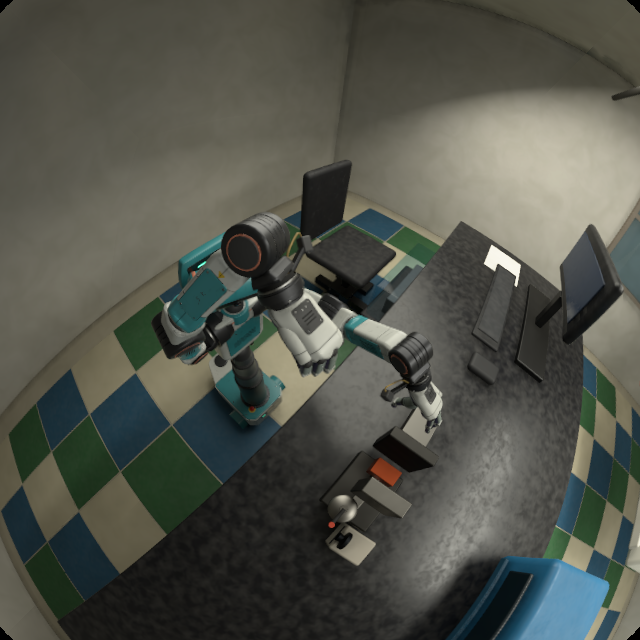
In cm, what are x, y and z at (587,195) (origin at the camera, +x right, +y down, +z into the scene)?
(293.2, -136.4, 163.2)

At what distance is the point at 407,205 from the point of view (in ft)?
11.30

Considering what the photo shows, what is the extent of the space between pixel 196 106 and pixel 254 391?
2438 mm

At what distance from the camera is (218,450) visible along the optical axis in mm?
1611

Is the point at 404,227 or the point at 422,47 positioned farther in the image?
the point at 404,227

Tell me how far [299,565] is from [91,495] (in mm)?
1816

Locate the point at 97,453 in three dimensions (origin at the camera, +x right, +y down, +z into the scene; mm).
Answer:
(-1741, 1045, 1390)

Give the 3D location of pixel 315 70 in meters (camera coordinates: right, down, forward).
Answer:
(-0.055, -3.024, 2.241)

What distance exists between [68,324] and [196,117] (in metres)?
2.32

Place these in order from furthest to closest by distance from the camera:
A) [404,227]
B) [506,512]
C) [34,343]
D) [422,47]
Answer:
[404,227] → [422,47] → [34,343] → [506,512]

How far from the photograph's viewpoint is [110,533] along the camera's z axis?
1049mm

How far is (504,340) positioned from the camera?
130.9cm

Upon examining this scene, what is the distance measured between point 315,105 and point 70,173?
2.89m

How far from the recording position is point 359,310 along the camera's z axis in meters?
2.39

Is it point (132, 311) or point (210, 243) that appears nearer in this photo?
point (210, 243)

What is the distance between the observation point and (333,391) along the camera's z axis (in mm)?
1066

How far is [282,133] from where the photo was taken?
8.696ft

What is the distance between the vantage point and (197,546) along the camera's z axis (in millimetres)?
634

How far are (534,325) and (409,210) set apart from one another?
104.81 inches

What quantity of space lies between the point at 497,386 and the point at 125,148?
9.986 ft

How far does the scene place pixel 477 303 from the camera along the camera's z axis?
1462 millimetres

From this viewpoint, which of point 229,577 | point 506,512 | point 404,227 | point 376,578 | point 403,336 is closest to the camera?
point 403,336

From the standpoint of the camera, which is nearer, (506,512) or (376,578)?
(376,578)
